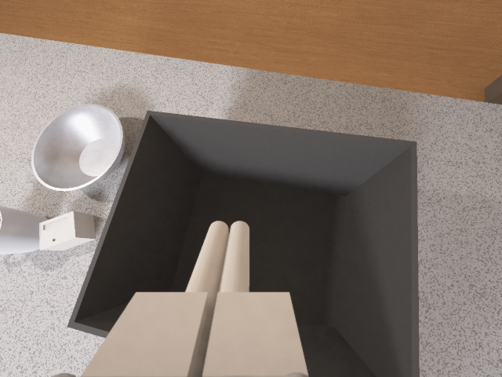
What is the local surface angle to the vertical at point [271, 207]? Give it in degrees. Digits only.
90
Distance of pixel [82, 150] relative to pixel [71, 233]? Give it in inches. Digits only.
8
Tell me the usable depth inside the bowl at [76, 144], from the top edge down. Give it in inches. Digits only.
2
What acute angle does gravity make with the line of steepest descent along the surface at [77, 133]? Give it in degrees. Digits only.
44
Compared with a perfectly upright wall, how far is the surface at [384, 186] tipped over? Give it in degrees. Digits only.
0
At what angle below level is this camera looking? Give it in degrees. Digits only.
73
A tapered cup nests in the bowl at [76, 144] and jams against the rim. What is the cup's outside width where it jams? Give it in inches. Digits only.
7
